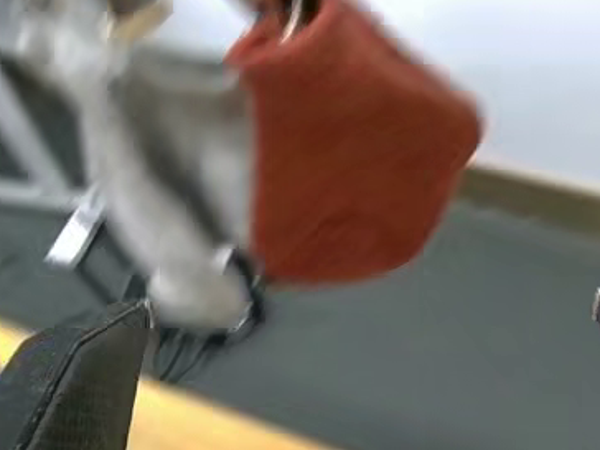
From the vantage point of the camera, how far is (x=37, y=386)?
71 millimetres

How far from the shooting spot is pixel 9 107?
1069mm

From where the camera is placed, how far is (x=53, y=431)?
0.223 ft

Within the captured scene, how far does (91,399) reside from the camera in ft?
0.257

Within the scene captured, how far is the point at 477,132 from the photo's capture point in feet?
0.716

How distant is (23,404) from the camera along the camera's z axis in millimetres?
68

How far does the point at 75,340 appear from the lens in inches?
3.12
